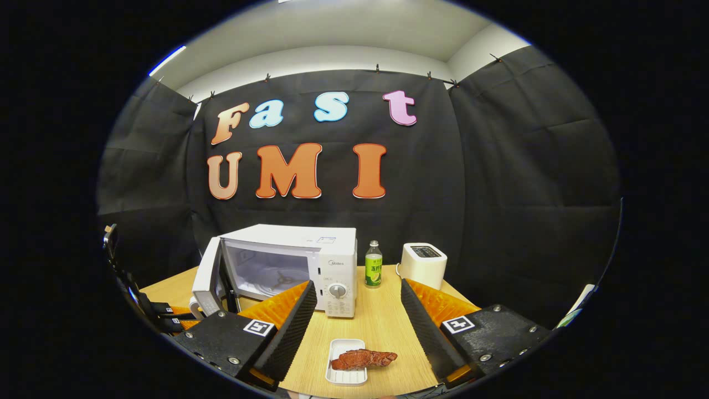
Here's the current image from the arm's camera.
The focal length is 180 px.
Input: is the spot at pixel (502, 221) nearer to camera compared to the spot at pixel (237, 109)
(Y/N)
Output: Y
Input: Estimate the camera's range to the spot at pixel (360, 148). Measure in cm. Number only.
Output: 82.1
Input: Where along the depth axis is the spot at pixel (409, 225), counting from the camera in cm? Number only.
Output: 83.8
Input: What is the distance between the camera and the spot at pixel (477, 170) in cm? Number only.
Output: 77.4
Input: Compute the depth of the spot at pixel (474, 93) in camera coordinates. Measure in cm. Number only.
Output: 69.5
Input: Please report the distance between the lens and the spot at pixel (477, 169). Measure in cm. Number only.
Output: 77.5
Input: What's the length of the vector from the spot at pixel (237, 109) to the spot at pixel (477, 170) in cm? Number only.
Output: 146.3
